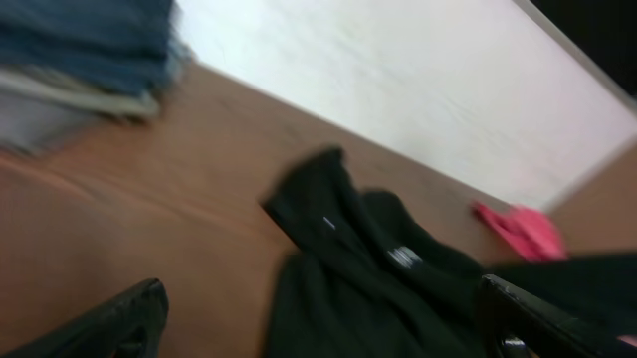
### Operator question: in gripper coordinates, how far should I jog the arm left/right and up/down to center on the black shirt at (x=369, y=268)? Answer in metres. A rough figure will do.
right 0.05 m, down 0.17 m

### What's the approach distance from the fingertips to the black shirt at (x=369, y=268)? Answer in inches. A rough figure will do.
8 in

